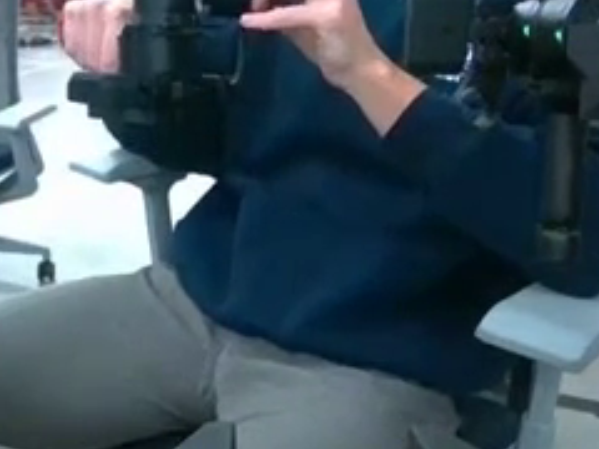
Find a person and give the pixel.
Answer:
[368,158]

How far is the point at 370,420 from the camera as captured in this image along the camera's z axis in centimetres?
58.1

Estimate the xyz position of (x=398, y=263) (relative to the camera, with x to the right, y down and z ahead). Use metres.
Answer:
(0.071, 0.029, 0.599)

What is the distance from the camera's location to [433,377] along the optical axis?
0.607 m

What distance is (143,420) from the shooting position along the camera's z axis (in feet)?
2.033

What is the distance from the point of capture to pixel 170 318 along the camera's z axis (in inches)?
25.61

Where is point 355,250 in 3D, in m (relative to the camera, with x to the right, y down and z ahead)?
(0.040, 0.020, 0.606)

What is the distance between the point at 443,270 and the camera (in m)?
0.600

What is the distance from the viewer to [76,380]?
1.986ft

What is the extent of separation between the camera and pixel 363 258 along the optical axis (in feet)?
1.979

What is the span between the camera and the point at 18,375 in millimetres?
593
